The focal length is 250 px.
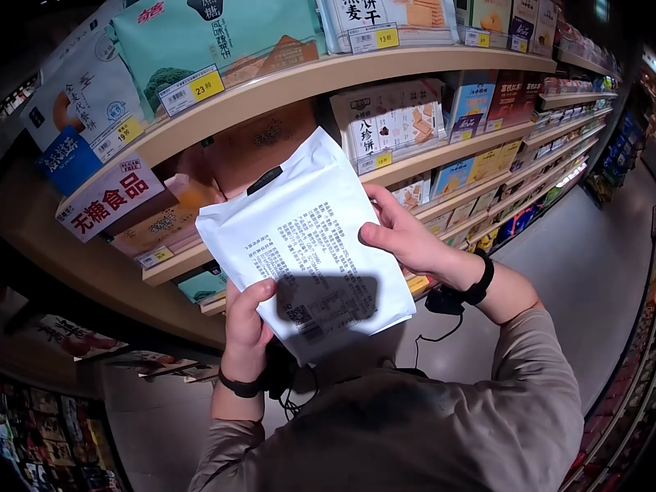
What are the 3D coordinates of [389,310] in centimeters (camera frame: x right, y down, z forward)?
(7.7, 8.0, 29.8)

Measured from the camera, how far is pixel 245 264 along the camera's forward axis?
265 mm

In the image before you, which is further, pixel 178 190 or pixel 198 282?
pixel 198 282

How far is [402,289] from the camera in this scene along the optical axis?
29.3 centimetres

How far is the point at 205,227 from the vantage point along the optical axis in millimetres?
251

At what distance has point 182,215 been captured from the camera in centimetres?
38.9

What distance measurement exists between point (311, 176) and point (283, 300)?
140 mm

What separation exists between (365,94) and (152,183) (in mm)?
373

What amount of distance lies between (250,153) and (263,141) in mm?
35

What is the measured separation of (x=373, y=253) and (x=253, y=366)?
224mm

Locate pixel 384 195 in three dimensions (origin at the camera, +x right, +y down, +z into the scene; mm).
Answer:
(69, -62, 301)

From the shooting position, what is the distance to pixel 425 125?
0.46 metres

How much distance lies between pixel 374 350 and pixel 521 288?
1.09 metres

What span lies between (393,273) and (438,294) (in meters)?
0.12

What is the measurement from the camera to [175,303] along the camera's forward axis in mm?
604

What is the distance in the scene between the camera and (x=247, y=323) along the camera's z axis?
27.0 centimetres

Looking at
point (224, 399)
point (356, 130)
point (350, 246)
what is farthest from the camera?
point (356, 130)

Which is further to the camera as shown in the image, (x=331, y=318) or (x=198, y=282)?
(x=198, y=282)

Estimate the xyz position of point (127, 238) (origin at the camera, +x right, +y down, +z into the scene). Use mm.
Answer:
(-365, -10, 352)

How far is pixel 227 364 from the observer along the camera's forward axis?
0.996ft

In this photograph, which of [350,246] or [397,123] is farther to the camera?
[397,123]

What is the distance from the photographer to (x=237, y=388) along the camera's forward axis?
31.7cm

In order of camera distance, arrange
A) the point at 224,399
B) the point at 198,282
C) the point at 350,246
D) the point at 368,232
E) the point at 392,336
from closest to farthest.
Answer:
the point at 368,232
the point at 350,246
the point at 224,399
the point at 198,282
the point at 392,336
